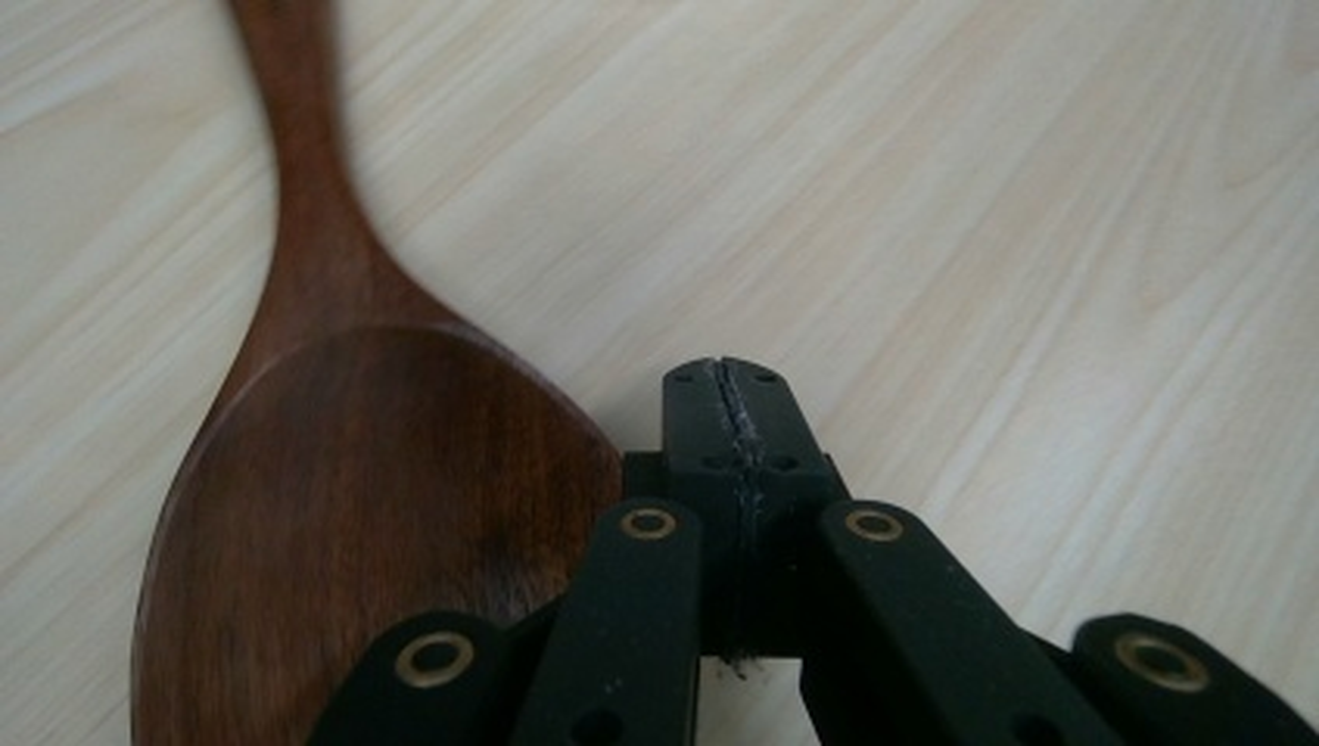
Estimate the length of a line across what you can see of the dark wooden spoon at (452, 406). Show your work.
True size: about 5.5 cm
Edges: (233, 372), (595, 429)
Apparent size = sqrt((595 - 233)^2 + (429 - 372)^2) = 366 px
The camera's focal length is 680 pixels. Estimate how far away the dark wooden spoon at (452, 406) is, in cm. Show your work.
Distance = focal length * true size / apparent size = 680 * 5.5 / 366 = 10.2 cm
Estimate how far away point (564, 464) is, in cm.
9.8
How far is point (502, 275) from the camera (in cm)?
12.8
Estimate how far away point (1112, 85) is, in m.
0.154
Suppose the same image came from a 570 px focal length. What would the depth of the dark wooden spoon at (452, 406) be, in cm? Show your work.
Distance = focal length * true size / apparent size = 570 * 5.5 / 366 = 8.6 cm
